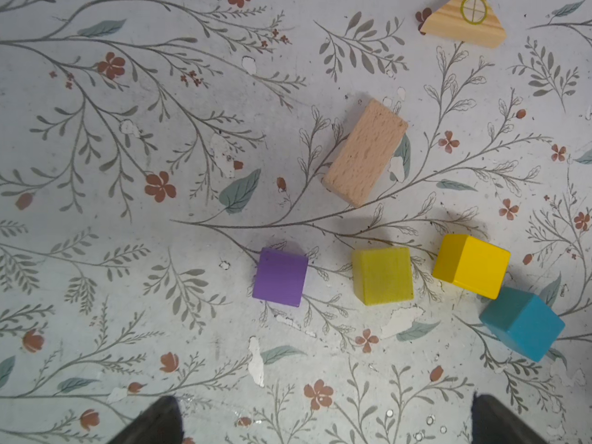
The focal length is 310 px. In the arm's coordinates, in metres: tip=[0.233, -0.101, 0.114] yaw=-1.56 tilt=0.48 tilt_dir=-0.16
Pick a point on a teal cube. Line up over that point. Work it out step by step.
Teal cube: at (523, 321)
Going straight down, the gripper lands at: (312, 320)
Offset right in the picture: about 0.130 m
Offset up in the picture: about 0.003 m
Picture right, in the arm's axes = (cos(yaw), sin(yaw)) = (cos(-1.56), sin(-1.56)) = (0.011, -1.000)
Picture up, in the arm's axes = (-sin(yaw), cos(yaw)) = (1.000, 0.011)
Move = offset right * picture right + offset up * picture up = 0.130 * (0.011, -1.000) + 0.003 * (1.000, 0.011) = (0.004, -0.130) m
Target = tip + move = (0.233, -0.101) + (0.004, -0.130) = (0.237, -0.231) m
Distance to move = sqrt(0.004^2 + (-0.130)^2) = 0.130 m
Already lined up (within 0.02 m)? 0.130 >= 0.02, so no
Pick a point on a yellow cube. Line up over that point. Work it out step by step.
Yellow cube: at (470, 265)
Going straight down, the gripper lands at: (312, 320)
Offset right in the picture: about 0.095 m
Offset up in the picture: about 0.035 m
Picture right, in the arm's axes = (cos(yaw), sin(yaw)) = (cos(-1.56), sin(-1.56)) = (0.011, -1.000)
Picture up, in the arm's axes = (-sin(yaw), cos(yaw)) = (1.000, 0.011)
Move = offset right * picture right + offset up * picture up = 0.095 * (0.011, -1.000) + 0.035 * (1.000, 0.011) = (0.036, -0.095) m
Target = tip + move = (0.233, -0.101) + (0.036, -0.095) = (0.269, -0.196) m
Distance to move = sqrt(0.036^2 + (-0.095)^2) = 0.102 m
Already lined up (within 0.02 m)? 0.102 >= 0.02, so no
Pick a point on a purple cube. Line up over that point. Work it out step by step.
Purple cube: at (280, 277)
Going straight down, the gripper lands at: (312, 320)
Offset right in the picture: about -0.021 m
Offset up in the picture: about 0.029 m
Picture right, in the arm's axes = (cos(yaw), sin(yaw)) = (cos(-1.56), sin(-1.56)) = (0.011, -1.000)
Picture up, in the arm's axes = (-sin(yaw), cos(yaw)) = (1.000, 0.011)
Move = offset right * picture right + offset up * picture up = -0.021 * (0.011, -1.000) + 0.029 * (1.000, 0.011) = (0.029, 0.021) m
Target = tip + move = (0.233, -0.101) + (0.029, 0.021) = (0.262, -0.080) m
Distance to move = sqrt(0.029^2 + 0.021^2) = 0.036 m
Already lined up (within 0.02 m)? 0.036 >= 0.02, so no
